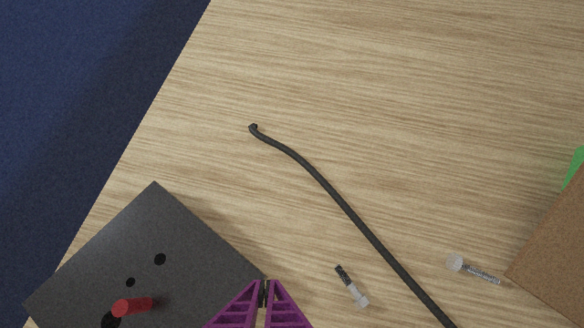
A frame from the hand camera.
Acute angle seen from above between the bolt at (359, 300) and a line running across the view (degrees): 55°
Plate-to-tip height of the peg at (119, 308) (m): 0.025m
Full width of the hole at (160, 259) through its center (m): 0.007m
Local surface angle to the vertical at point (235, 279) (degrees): 90°
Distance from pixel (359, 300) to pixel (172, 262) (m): 0.120m
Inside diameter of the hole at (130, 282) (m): 0.006m
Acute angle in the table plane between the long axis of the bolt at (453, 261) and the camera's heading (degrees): 66°
